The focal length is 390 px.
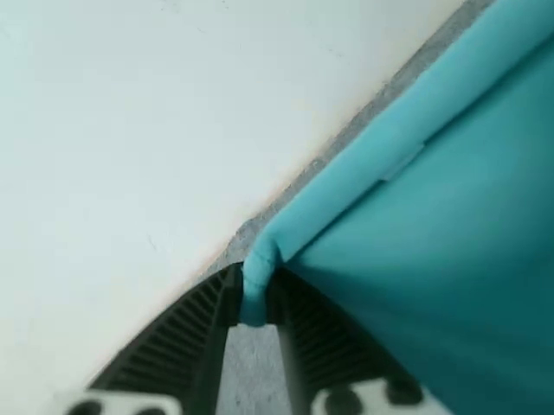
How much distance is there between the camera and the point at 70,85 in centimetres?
24.7

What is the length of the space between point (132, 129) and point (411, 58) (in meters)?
0.21

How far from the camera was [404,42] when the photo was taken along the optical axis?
289 mm

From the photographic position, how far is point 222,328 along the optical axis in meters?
0.11

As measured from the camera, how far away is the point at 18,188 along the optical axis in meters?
0.28

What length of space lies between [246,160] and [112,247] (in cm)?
13.7

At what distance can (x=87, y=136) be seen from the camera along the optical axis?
0.27 meters

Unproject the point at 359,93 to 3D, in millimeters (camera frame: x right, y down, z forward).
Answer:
(65, -89, 304)

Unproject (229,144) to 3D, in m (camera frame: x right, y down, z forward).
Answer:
(-0.035, -0.049, 0.303)

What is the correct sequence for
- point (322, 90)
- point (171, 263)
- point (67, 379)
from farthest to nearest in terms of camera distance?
point (67, 379) → point (171, 263) → point (322, 90)

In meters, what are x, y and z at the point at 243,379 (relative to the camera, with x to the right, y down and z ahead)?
(-0.023, 0.124, 0.282)

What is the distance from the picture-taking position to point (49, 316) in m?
0.37

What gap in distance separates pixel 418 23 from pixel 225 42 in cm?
14.1

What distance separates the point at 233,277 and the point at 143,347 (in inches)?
1.49

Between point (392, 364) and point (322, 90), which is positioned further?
point (322, 90)

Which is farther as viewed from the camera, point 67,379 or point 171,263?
point 67,379

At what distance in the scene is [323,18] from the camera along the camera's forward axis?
26.3 centimetres

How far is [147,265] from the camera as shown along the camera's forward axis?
0.36 meters

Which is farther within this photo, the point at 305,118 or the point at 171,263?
the point at 171,263

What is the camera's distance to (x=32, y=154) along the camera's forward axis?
0.27 m

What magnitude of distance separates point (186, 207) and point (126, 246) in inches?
2.51

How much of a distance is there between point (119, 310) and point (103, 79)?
233 mm

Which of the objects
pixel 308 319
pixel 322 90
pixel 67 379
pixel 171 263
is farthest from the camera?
pixel 67 379
